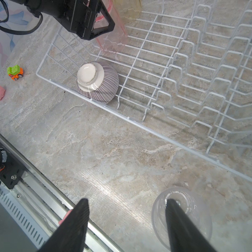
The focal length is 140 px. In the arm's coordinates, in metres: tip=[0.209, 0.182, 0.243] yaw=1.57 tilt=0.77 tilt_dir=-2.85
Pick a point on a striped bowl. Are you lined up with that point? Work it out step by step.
Striped bowl: at (98, 85)
Spot straight below the gripper: (153, 178)
Offset right in the picture ≈ -0.106 m
Offset up in the picture ≈ 0.189 m
Picture right, in the arm's axes = (cos(yaw), sin(yaw)) = (cos(1.57), sin(1.57)) = (0.001, 1.000)
Picture up, in the arm's axes = (-sin(yaw), cos(yaw)) = (-1.000, 0.001)
Move = offset right × picture right + offset up × picture up = -0.106 × (0.001, 1.000) + 0.189 × (-1.000, 0.001) = (-0.189, -0.106) m
Target = tip + move = (0.209, 0.182) + (-0.189, -0.106) = (0.020, 0.076) m
Length of the move = √((-0.189)² + (-0.106)²) = 0.217 m
Lined up (within 0.02 m)? 0.217 ≥ 0.02, so no
